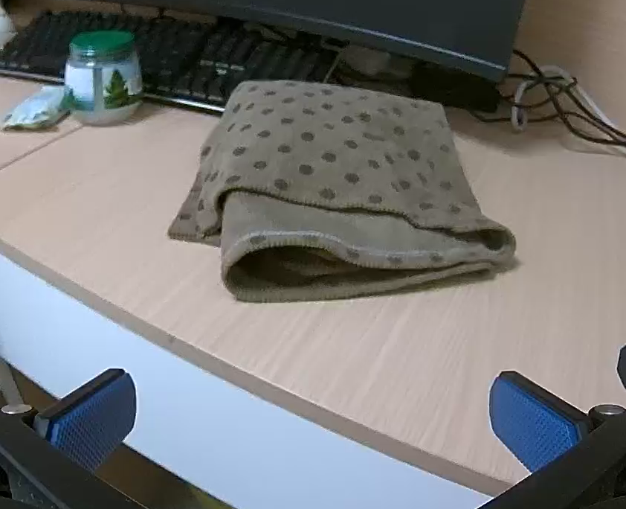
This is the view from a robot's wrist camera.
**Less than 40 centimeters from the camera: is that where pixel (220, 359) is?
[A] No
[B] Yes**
B

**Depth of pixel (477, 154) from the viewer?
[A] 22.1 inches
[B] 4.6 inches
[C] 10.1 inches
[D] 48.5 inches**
A

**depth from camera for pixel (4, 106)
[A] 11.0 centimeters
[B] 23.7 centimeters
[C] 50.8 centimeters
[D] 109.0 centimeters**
C

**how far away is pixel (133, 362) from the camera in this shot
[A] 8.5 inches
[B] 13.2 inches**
B

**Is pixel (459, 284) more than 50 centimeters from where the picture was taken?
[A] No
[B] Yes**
A

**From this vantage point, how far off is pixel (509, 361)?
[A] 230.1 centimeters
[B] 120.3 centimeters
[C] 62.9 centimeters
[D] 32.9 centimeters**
D

